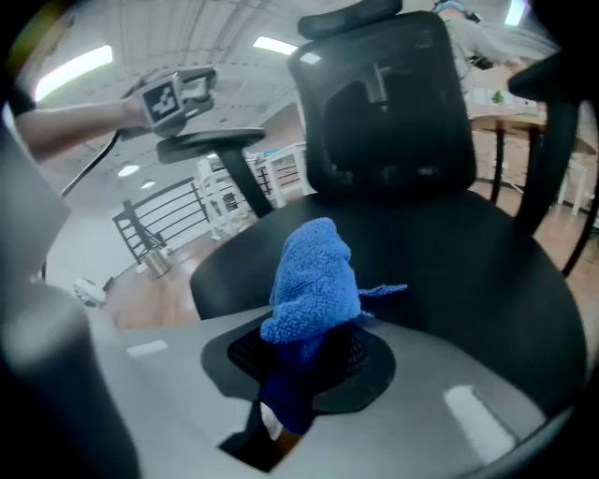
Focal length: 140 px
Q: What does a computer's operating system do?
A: It manages the computer's hardware and lets other programs run on it.
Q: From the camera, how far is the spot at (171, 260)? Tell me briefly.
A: Estimated at 148.3 cm.
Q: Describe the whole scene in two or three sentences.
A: A wide-angle wrist camera looks out over a black office chair, with a bunched blue item in the foreground. Behind it is a bright indoor space with ceiling lights, dark railings and a brownish floor. At the left, an arm reaches in with a device on the hand or wrist.
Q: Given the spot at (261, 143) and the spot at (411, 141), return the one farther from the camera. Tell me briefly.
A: My answer is the spot at (261, 143).
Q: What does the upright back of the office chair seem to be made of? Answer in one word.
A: Mesh
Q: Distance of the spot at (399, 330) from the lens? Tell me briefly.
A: Maybe 5.9 cm.
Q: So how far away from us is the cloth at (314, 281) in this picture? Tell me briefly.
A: I'd say 7.9 cm.
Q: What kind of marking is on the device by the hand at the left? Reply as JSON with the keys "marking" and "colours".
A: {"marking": "square blocky fiducial-style pattern", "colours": ["black", "white"]}
